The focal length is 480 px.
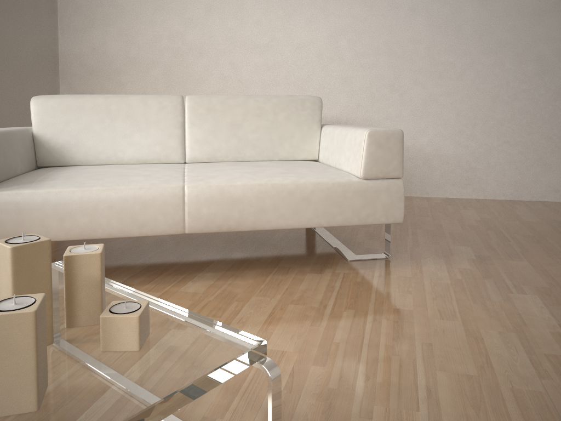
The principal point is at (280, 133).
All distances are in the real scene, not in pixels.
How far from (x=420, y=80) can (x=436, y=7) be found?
55 cm

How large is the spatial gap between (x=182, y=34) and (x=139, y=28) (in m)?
0.41

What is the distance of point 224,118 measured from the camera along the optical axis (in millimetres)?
2447

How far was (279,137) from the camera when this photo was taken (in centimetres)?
248

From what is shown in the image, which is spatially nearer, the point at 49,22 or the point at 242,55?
the point at 242,55

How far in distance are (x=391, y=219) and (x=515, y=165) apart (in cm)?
198

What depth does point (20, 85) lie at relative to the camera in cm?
394

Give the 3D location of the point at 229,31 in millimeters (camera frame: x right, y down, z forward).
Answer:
(-419, -845, 3968)

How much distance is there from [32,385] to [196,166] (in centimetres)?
158

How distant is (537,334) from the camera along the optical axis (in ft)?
4.55

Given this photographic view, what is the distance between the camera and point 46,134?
2.27 m

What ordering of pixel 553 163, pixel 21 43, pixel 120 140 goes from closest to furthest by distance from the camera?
pixel 120 140
pixel 553 163
pixel 21 43

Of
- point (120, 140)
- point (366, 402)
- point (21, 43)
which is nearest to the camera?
point (366, 402)

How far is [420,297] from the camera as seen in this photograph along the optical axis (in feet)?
5.48

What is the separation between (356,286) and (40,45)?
142 inches

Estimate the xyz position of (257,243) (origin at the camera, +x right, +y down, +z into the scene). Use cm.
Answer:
(-11, 54, 237)

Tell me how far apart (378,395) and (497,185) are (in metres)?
2.79

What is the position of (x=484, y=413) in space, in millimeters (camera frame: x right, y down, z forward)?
(437, 599, 1027)

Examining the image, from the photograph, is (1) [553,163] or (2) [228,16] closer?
(1) [553,163]

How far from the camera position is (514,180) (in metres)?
3.49

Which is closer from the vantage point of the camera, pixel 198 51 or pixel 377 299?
pixel 377 299

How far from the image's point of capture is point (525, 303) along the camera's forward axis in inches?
63.5

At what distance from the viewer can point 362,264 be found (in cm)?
204
